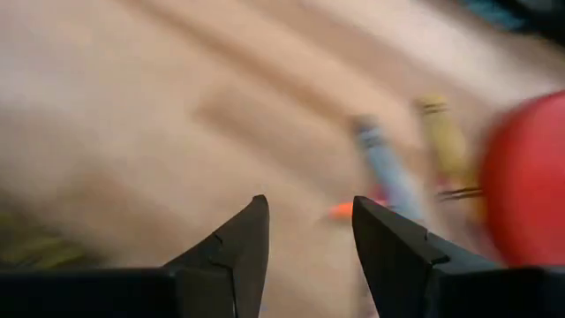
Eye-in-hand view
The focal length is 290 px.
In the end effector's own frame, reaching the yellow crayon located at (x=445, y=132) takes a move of ten centimetres right, zero centimetres up and ten centimetres forward.
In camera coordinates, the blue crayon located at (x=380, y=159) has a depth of twenty centimetres.
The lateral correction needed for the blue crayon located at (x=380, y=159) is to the right.
